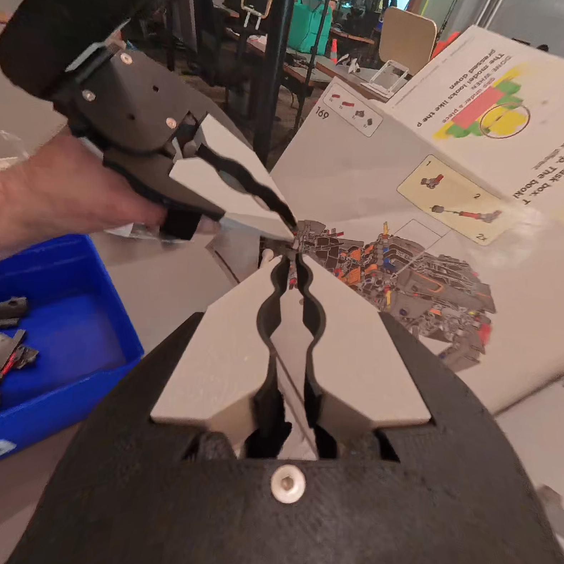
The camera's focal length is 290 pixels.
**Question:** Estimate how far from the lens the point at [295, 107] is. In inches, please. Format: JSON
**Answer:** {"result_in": 144.3}

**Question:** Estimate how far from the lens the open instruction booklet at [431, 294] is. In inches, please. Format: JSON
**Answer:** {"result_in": 6.8}

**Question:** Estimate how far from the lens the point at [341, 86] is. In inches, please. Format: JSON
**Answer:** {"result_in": 9.4}

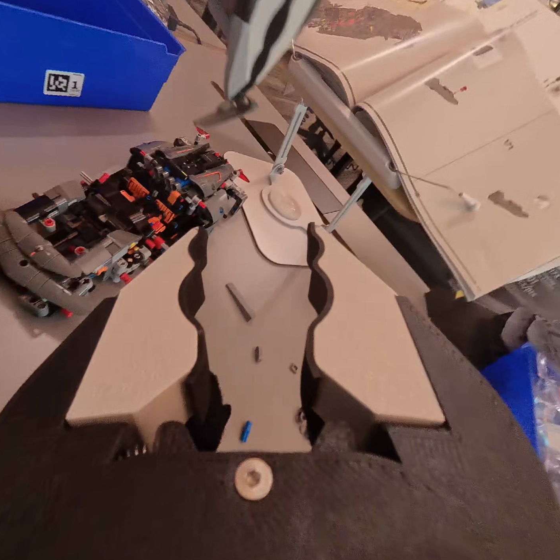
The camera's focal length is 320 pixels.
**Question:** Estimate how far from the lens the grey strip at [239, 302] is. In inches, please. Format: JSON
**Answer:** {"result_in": 13.5}

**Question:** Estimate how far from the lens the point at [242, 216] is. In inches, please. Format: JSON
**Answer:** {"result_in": 17.2}

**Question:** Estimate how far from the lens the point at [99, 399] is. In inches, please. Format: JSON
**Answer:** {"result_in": 2.5}

